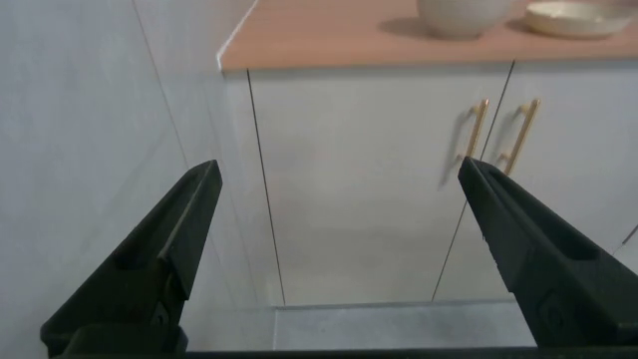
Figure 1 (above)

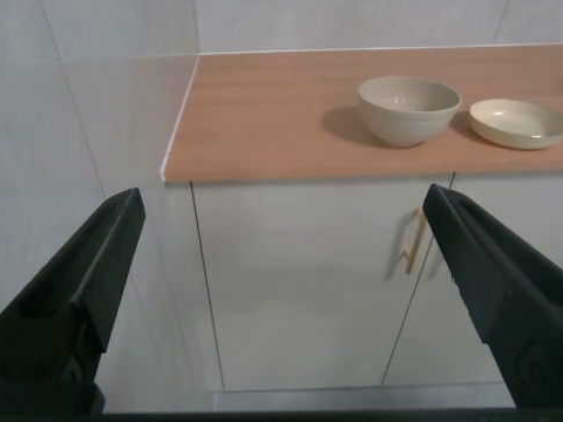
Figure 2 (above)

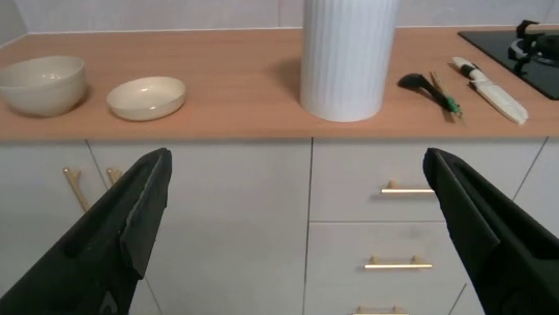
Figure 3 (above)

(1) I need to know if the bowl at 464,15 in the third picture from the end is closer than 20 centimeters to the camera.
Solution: no
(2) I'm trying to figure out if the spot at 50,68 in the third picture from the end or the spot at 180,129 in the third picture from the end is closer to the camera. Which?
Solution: spot at 50,68 in the third picture from the end
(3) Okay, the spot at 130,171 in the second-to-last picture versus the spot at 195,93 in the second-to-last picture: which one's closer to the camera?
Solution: spot at 130,171 in the second-to-last picture
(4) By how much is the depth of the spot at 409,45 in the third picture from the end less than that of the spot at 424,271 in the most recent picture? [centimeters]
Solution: 31.2
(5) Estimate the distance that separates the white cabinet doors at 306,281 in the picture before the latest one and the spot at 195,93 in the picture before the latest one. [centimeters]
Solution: 41.9
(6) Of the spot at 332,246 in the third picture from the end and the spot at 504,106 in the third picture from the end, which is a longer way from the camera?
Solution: spot at 332,246 in the third picture from the end
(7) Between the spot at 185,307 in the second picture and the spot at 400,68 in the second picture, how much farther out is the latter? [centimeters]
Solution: 24.3
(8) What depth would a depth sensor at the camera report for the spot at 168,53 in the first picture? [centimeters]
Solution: 29.2
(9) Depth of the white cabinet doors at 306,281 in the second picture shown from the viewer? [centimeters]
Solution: 69.4
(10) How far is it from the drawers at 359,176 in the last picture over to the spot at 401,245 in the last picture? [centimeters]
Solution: 22.0
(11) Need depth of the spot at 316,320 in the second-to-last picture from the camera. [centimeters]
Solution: 77.0
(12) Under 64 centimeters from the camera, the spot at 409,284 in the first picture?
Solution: no
